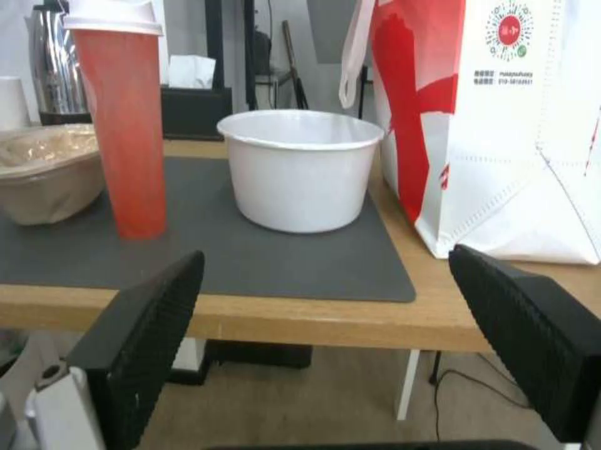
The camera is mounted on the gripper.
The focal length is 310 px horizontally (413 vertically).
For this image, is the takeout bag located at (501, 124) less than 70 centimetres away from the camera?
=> Yes
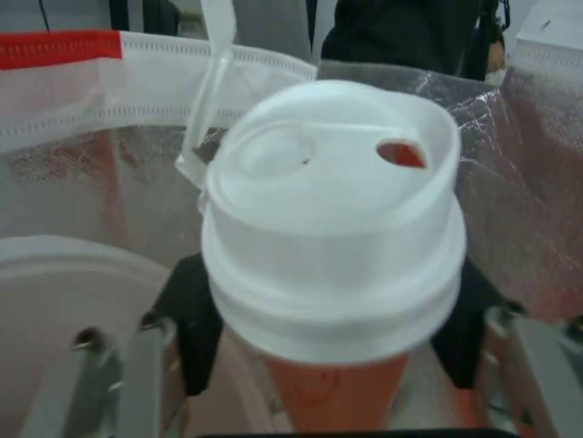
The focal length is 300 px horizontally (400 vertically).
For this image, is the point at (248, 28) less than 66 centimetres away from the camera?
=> No
